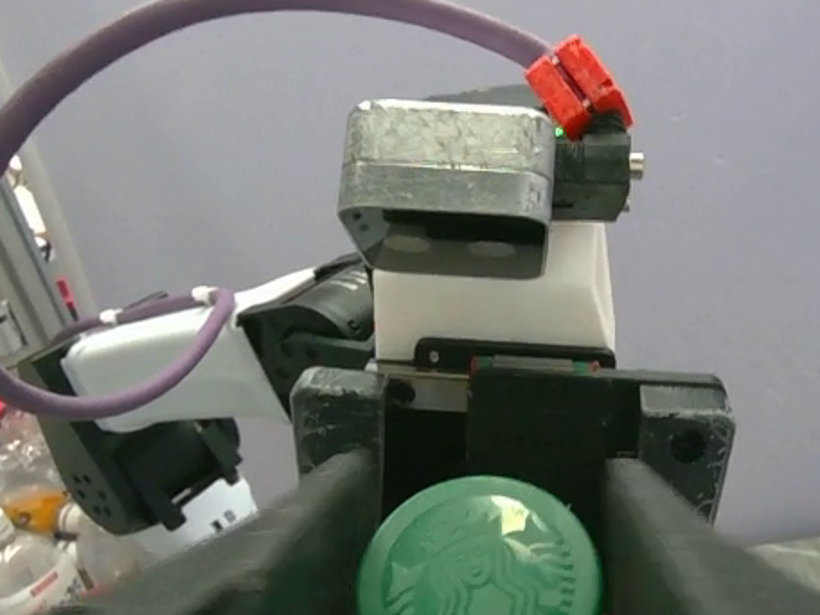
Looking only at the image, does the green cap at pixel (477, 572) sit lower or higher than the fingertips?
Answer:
Lower.
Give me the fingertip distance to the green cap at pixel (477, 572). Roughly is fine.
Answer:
Around 33 mm.
